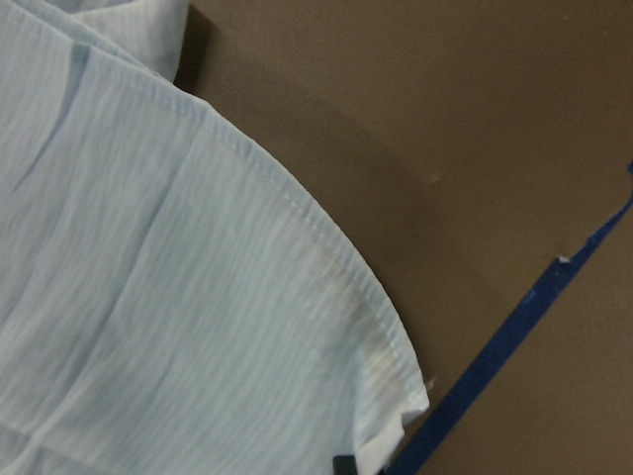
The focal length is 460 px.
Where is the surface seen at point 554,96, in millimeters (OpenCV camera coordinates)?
(90, -53, 173)

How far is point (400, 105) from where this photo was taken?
17.9cm

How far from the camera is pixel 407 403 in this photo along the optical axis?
157 millimetres

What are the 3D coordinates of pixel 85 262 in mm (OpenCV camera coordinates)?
(-96, 11, 188)

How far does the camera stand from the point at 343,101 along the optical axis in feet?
0.596

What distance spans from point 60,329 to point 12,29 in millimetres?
126

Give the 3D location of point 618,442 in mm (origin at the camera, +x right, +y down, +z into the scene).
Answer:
(117, 80, 176)

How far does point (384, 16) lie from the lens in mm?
179

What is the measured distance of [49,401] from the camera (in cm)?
19.1

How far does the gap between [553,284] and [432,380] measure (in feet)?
0.196

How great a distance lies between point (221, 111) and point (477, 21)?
0.106 m

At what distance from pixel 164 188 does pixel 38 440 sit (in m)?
0.119

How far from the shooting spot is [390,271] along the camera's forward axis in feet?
0.599

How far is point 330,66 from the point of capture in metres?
0.182

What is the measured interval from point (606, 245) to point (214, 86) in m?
0.166

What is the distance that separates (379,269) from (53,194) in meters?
0.138

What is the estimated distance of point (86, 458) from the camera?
0.619ft

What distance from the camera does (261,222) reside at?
0.578 ft
